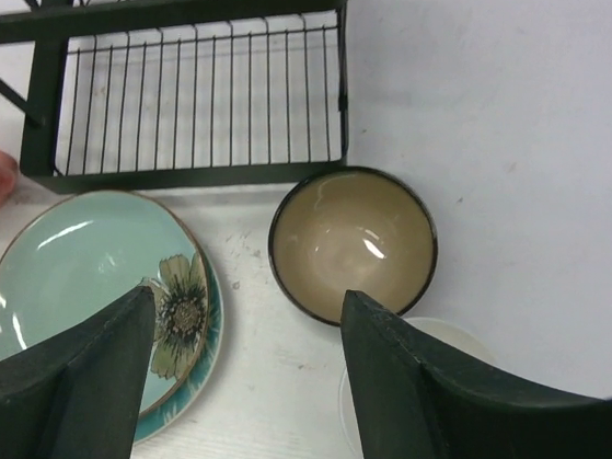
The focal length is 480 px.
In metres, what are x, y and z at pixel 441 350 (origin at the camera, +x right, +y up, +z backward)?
(0.027, -0.024, -0.097)

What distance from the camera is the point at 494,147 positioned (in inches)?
17.47

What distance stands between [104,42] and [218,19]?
339 millimetres

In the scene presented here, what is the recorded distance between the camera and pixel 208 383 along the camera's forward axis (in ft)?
1.309

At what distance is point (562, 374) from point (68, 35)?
41.9 cm

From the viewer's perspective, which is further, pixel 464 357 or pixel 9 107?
pixel 9 107

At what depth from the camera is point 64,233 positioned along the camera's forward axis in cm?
40.8

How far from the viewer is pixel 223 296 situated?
41.8 centimetres

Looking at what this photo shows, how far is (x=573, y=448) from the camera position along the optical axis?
0.164 feet

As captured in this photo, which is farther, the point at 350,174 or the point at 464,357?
the point at 350,174

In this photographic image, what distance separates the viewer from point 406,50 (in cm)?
47.2

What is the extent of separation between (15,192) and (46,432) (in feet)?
1.526

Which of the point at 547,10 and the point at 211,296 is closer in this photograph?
the point at 211,296

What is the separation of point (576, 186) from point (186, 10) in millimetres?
363

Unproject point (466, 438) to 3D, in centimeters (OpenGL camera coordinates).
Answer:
(2.1, -2.8, -6.6)

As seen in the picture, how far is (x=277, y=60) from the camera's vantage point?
1.560ft

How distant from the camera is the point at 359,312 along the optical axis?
126mm
